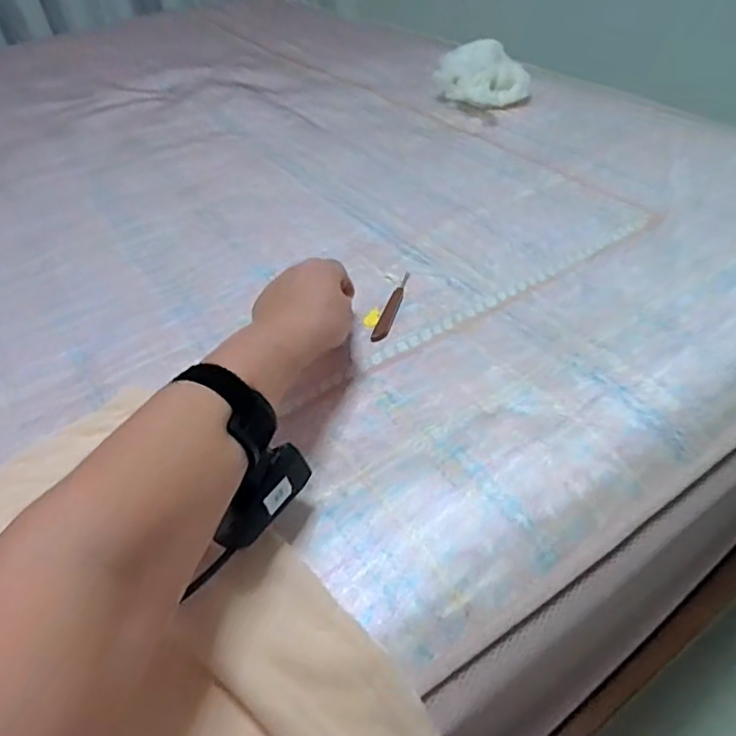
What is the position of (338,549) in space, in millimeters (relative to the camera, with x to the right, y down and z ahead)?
(-20, 121, 392)

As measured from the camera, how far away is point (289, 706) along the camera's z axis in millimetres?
320

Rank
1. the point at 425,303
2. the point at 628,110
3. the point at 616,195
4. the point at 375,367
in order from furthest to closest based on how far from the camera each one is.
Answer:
the point at 628,110
the point at 616,195
the point at 425,303
the point at 375,367

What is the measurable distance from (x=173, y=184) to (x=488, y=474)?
639 mm

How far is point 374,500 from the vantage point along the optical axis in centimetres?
41.9

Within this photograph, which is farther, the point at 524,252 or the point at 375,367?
the point at 524,252

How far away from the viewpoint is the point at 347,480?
17.00 inches

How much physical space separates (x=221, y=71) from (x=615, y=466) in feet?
3.77

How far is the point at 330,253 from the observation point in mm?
668

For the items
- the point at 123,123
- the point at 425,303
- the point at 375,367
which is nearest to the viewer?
the point at 375,367

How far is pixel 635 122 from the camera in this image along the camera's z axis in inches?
33.65

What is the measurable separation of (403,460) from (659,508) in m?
0.19

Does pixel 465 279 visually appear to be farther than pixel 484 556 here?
Yes

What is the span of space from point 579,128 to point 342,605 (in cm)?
76.3

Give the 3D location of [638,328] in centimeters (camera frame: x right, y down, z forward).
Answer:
(24.3, -3.6, 53.3)

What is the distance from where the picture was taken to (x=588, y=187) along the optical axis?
719 millimetres

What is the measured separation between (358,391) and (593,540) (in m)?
0.21

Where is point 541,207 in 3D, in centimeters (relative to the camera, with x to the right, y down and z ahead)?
(20.4, -18.8, 69.4)

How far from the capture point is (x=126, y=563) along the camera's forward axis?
24.3 cm

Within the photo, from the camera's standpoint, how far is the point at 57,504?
247 millimetres

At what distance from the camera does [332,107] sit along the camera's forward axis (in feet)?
3.31

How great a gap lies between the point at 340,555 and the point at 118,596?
7.03 inches

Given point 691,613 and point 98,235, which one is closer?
point 691,613
